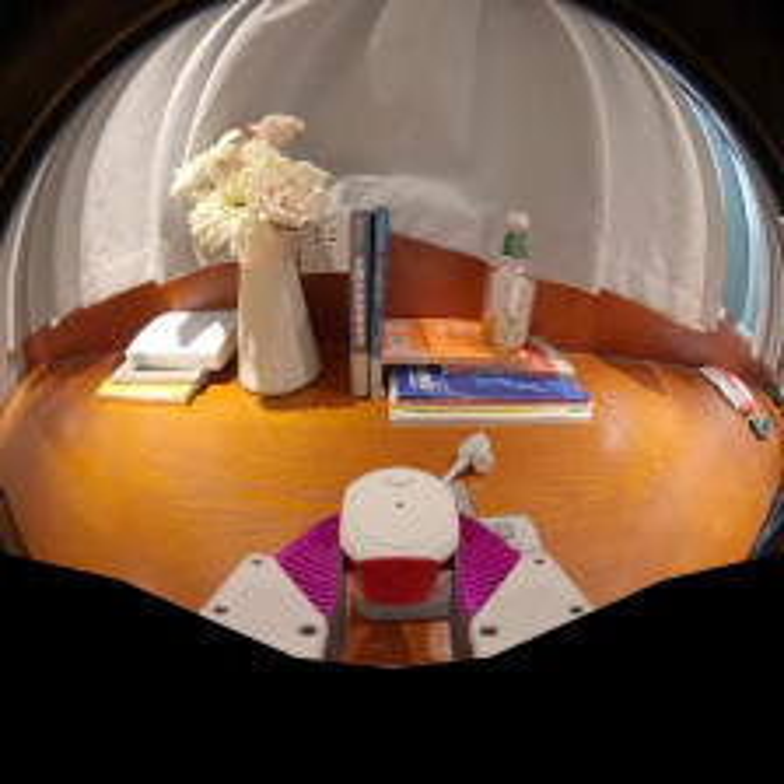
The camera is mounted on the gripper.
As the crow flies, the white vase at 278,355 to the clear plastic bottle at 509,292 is 314 millimeters.
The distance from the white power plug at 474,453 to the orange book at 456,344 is 197 millimeters.
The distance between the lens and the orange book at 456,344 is 434 millimeters.
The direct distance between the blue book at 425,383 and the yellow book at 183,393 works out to 352 millimeters.
